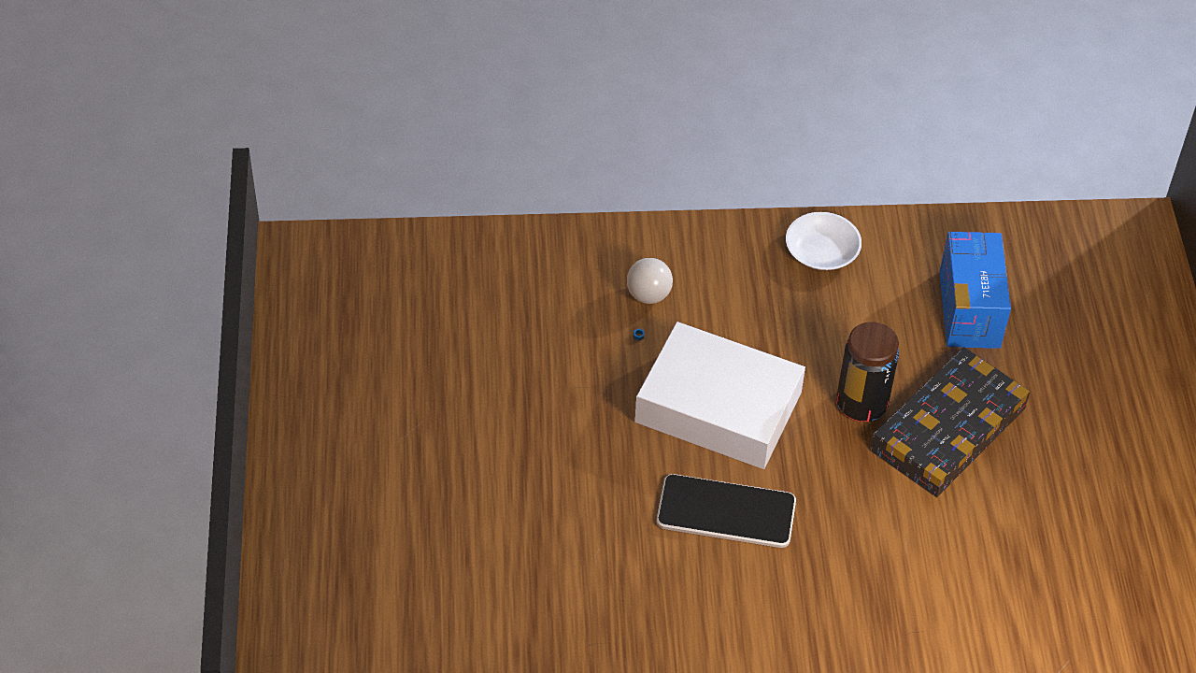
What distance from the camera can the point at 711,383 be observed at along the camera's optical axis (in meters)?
2.663

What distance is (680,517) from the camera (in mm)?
2598

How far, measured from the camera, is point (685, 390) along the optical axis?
2656 mm

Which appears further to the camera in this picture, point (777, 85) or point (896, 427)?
point (777, 85)

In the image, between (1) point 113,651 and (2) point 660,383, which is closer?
(2) point 660,383

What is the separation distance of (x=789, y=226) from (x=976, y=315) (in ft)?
0.960

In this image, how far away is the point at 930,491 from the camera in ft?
8.638

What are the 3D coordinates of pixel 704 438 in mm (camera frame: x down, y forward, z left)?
(120, 2656, -124)

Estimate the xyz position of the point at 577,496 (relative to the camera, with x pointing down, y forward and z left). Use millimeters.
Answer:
(186, 2622, 23)

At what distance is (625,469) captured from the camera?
2647 millimetres

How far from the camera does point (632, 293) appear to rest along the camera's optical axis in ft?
9.131

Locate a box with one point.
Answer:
[975, 290]

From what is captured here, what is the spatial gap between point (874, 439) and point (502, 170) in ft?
5.244

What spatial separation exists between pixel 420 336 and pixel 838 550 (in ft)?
1.894

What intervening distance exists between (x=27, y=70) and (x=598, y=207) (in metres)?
1.117

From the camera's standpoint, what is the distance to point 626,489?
2.630 m

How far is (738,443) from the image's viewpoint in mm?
2634

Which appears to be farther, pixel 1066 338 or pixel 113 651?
pixel 113 651
